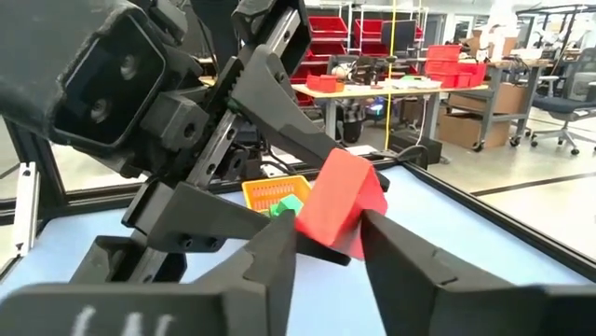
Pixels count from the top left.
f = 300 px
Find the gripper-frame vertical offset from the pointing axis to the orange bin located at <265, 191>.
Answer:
16.1 cm down
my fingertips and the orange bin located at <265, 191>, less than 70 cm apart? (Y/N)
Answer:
Y
